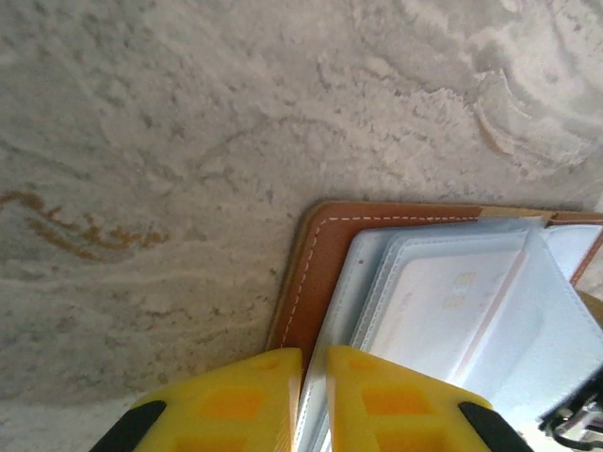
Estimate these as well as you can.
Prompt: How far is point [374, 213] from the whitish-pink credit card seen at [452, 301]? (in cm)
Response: 4.8

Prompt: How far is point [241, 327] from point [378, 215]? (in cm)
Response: 3.9

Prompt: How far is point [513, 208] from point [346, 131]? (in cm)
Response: 7.6

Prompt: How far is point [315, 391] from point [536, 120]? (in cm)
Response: 9.7

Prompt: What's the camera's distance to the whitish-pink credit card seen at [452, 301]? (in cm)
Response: 11.0

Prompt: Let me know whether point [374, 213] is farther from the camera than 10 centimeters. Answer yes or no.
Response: no

